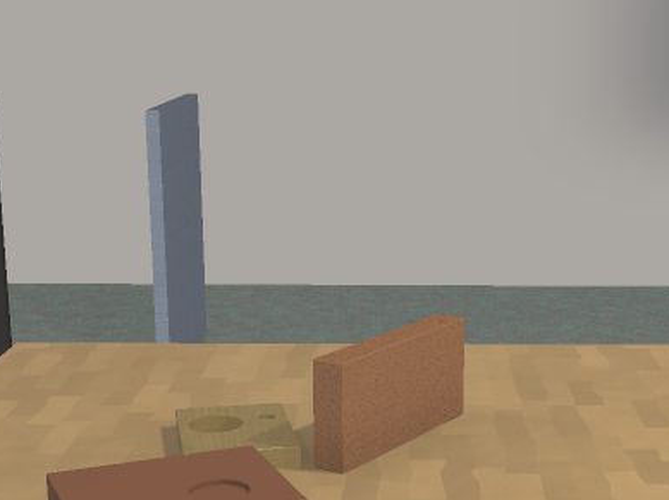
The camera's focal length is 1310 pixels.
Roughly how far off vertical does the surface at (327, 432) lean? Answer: around 0°
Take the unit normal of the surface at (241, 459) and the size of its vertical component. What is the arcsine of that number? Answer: around 90°
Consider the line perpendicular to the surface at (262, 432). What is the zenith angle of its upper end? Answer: around 0°
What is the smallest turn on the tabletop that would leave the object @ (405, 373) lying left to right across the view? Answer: around 54°
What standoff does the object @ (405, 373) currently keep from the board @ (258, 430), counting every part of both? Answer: around 0.9 cm
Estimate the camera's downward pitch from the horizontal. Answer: around 10°
